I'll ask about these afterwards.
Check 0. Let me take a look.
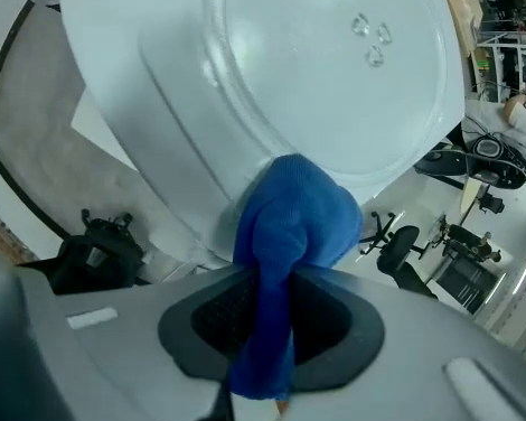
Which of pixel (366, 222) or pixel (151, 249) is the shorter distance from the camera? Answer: Closer: pixel (151, 249)
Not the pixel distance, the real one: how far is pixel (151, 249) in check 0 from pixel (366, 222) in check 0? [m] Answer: About 2.13 metres, straight-line.
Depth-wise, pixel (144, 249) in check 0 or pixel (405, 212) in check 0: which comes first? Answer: Pixel (144, 249) in check 0, it seems.
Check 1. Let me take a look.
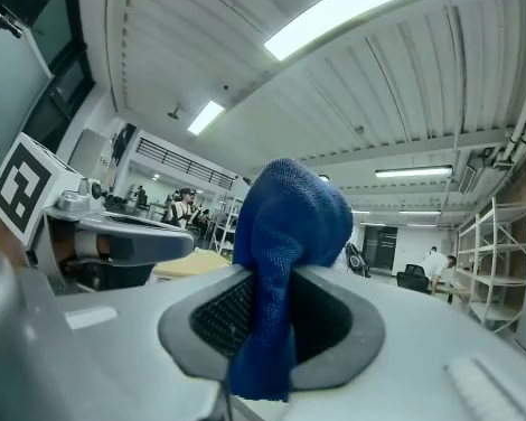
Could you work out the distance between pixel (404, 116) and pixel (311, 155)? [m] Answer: ~1.79 metres
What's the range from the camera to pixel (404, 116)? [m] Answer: Its depth is about 1.37 metres.
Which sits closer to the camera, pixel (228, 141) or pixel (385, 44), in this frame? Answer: Going with pixel (385, 44).
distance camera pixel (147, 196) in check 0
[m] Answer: I'd estimate 1.10 metres.
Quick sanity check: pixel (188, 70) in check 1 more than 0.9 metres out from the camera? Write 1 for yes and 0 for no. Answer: 1
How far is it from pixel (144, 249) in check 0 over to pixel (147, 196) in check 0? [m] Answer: ~0.46 metres
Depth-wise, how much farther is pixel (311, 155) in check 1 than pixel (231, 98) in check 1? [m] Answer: About 1.03 metres.
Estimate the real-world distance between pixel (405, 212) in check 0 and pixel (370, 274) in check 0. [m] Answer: That's roughly 1.10 metres.
